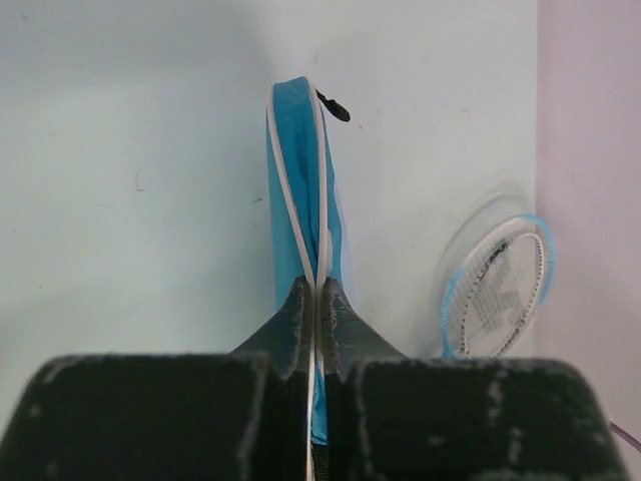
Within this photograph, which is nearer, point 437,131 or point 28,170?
point 28,170

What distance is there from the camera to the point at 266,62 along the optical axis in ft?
1.01

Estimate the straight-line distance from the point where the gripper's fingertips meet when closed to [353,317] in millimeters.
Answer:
45

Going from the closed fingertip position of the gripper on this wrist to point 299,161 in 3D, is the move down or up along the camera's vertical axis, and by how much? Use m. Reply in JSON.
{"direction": "up", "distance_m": 0.050}

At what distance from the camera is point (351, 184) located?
1.262ft

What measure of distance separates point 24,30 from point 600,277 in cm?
73.2

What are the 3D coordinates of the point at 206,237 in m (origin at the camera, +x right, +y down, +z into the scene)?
(-0.093, -0.004, 0.309)

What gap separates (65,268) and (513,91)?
54.2 centimetres

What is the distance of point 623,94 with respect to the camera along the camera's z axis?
1.599 feet

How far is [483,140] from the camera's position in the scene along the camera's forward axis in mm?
500

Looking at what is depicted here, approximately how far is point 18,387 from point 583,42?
684 mm

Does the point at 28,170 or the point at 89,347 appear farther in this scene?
the point at 89,347

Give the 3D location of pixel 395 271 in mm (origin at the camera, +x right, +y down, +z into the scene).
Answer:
(82, 32, 451)

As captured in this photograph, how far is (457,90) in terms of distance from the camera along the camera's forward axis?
44.7 centimetres

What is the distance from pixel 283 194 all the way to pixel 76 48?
185 mm

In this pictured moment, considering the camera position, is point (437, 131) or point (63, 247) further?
point (437, 131)

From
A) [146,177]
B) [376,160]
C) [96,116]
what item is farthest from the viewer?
[376,160]

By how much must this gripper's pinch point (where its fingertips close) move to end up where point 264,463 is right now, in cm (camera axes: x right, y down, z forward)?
(-0.4, 0.6, -10.8)

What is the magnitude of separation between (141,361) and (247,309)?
12.56 inches

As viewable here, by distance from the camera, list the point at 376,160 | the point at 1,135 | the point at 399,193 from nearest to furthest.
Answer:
1. the point at 1,135
2. the point at 376,160
3. the point at 399,193

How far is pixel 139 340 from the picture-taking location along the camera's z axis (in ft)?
0.97

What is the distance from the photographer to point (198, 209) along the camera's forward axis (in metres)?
0.30

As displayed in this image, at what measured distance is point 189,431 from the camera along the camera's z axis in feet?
0.10

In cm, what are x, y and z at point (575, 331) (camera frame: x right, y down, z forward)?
(43.8, 15.3, 67.6)

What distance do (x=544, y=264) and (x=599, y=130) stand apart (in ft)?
0.78

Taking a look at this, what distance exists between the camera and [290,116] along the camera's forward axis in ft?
0.52

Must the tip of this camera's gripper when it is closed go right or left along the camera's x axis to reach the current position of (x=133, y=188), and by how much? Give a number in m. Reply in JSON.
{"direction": "left", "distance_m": 0.130}
